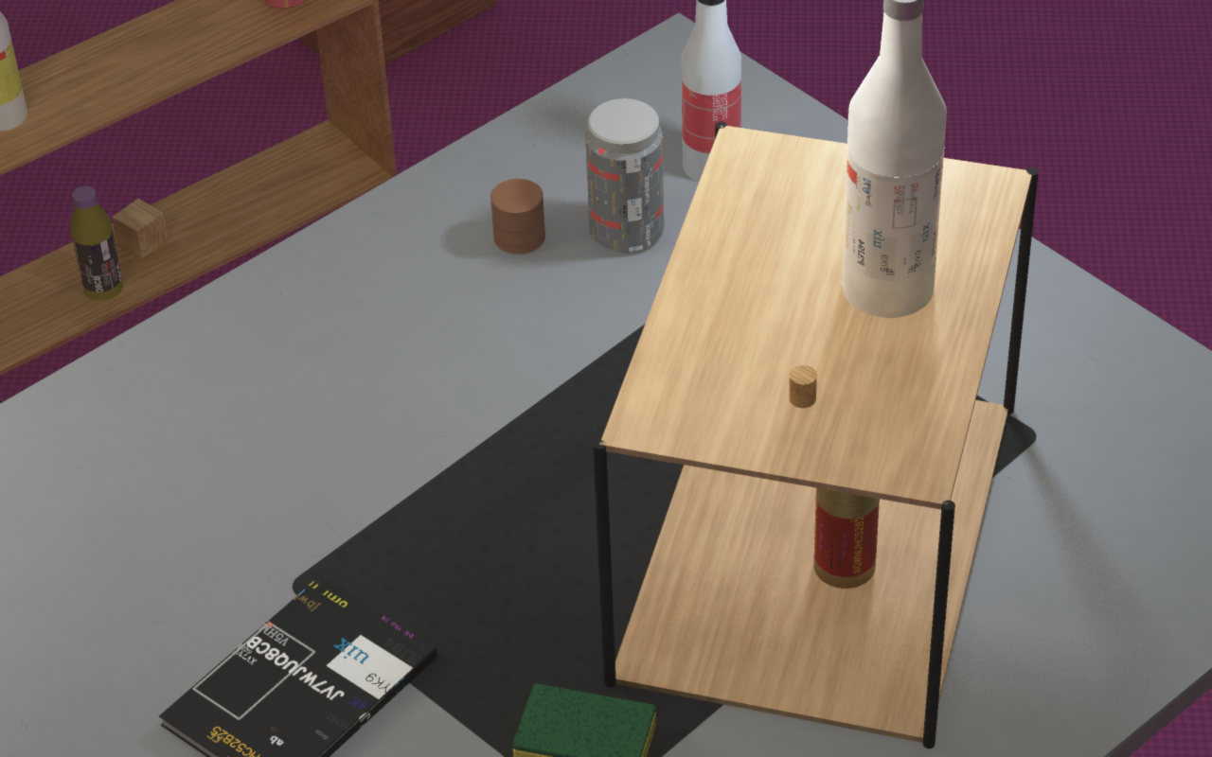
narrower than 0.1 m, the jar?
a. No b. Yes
b. Yes
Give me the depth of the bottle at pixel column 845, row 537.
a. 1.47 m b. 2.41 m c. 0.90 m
b. 2.41 m
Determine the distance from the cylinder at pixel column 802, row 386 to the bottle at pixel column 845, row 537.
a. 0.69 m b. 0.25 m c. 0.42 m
b. 0.25 m
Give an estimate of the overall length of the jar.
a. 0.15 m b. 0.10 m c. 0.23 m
a. 0.15 m
